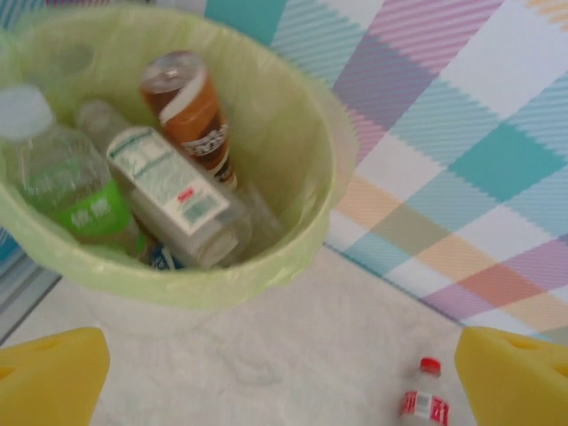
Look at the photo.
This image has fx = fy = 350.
1. To get rid of the bottle seen at <193, 215> with a single half-width crop, which side should I cut away, right or left?
Left
2. If the picture were reflected across its vertical centre line, is the bottle seen at <193, 215> then to the left or right of the white cap seen at <27, 115>?
Left
3. Scanning this photo from bottom to top, which do you reach first, the white cap seen at <27, 115> or the bottle seen at <193, 215>?
The bottle
